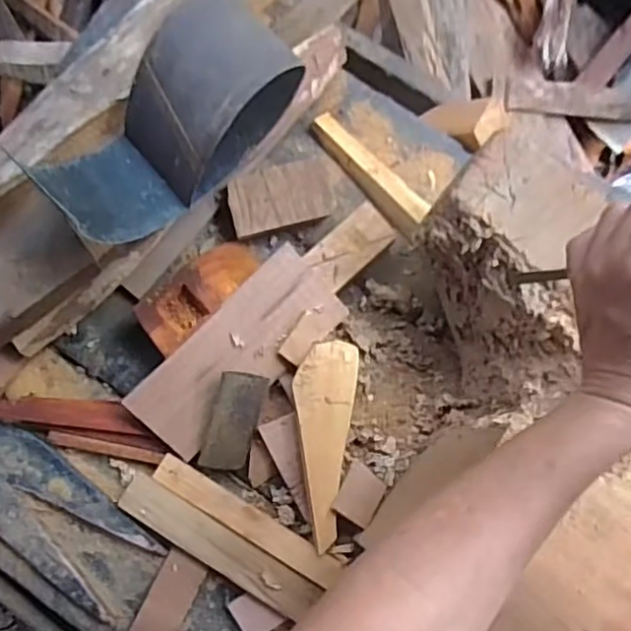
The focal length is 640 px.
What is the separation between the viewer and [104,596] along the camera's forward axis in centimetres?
56.7

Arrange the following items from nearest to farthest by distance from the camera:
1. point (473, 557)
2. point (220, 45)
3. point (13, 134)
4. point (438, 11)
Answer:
point (473, 557)
point (220, 45)
point (13, 134)
point (438, 11)

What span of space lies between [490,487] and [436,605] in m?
0.067

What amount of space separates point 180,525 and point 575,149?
1.046 meters

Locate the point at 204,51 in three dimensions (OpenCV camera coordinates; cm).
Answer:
(-9.0, -20.0, 52.9)

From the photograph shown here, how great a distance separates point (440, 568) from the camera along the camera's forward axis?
0.299m

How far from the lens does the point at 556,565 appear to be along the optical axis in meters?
0.473

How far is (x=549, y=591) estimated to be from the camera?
46.9 cm

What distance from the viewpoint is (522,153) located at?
0.545 metres

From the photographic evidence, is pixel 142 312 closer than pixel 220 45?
No

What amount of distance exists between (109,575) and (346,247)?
39.7 cm

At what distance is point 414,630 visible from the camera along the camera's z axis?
11.21 inches

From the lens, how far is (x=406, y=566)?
30.3 cm

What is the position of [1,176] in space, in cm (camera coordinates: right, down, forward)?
(-27.8, -12.0, 55.8)

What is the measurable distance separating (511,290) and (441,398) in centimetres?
13.7

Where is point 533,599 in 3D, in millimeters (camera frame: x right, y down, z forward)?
(160, 212, 466)

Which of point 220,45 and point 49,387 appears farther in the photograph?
point 49,387

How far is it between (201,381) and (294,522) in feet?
0.549

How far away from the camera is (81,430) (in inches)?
23.19

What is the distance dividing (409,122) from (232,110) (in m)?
0.257

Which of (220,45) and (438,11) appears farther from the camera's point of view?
(438,11)

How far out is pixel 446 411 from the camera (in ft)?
2.018

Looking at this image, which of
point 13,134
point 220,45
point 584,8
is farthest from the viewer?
point 584,8
